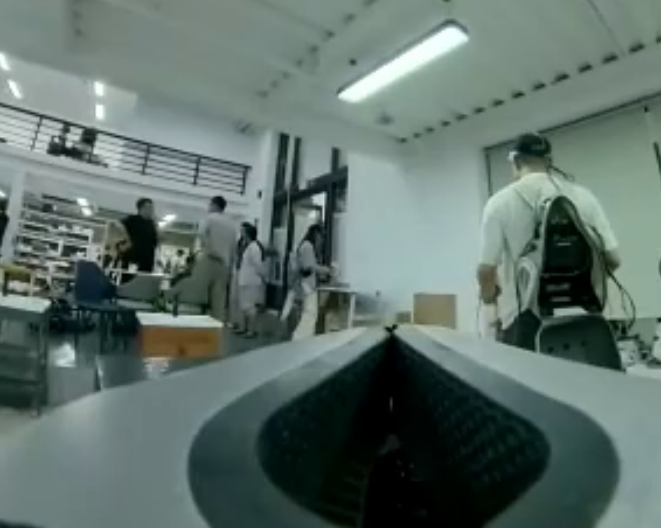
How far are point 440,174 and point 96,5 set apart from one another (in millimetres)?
3669

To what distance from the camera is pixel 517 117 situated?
2.899 metres

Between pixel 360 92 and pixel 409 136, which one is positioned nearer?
pixel 360 92

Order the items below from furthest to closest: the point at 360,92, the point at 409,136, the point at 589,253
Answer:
the point at 409,136, the point at 360,92, the point at 589,253

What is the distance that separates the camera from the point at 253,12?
203.0cm

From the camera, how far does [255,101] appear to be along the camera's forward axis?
10.696 ft

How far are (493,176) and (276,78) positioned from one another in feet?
8.003

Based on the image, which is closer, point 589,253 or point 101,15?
point 589,253

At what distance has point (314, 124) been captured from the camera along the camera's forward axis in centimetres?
362.3

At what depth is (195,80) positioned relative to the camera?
2.943 metres

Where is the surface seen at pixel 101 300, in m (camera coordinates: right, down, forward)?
(-2.232, 0.455, 3.397)

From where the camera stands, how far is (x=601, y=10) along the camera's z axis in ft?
4.946

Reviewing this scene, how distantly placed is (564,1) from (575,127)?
140.3cm

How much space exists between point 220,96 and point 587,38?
3.286 m

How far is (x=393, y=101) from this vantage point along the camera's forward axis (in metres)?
3.199

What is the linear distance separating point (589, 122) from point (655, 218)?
41.43 inches

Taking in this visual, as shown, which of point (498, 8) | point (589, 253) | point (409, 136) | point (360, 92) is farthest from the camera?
point (409, 136)

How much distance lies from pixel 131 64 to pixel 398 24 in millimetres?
2343

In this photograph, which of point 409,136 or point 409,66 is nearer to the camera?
point 409,66

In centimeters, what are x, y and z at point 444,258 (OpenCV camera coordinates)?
(125.0, -2.9, 383.1)

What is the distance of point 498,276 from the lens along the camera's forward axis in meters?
1.483

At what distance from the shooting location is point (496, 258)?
142.0cm

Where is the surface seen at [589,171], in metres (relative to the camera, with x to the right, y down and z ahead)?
(2.304, -0.698, 2.562)
